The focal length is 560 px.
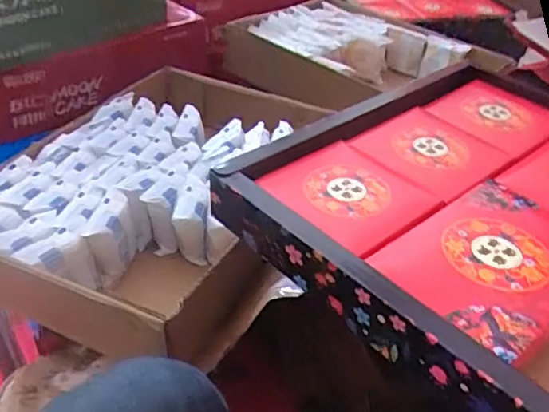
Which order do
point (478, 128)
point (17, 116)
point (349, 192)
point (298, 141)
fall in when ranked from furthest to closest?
point (17, 116), point (478, 128), point (298, 141), point (349, 192)

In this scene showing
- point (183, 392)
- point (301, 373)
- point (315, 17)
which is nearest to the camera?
point (183, 392)

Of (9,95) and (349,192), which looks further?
(9,95)

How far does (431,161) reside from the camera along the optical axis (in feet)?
1.890

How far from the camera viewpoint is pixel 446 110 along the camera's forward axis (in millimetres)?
679

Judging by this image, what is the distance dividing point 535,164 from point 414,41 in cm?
66.2

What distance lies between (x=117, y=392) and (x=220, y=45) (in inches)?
38.58

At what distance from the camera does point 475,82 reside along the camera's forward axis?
2.406ft

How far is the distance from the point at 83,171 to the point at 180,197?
13.6cm

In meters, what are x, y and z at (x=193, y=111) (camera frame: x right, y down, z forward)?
(-0.119, -0.139, 0.819)

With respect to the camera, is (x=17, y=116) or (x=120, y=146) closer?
(x=120, y=146)

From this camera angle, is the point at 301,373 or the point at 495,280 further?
the point at 301,373

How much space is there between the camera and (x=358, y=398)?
0.696m

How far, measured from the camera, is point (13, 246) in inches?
22.07

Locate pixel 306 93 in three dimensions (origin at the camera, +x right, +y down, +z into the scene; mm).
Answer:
(66, -232, 1140)

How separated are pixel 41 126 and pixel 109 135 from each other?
0.743 feet

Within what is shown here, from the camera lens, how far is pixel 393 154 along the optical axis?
59.0 cm

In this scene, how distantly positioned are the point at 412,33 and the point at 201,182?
2.307ft

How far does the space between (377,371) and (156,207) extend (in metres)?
0.338

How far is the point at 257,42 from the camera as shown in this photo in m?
1.071

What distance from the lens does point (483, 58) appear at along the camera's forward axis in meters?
1.135

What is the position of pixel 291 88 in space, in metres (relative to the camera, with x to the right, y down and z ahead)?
(0.034, -0.235, 1.109)

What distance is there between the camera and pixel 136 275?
2.101 feet
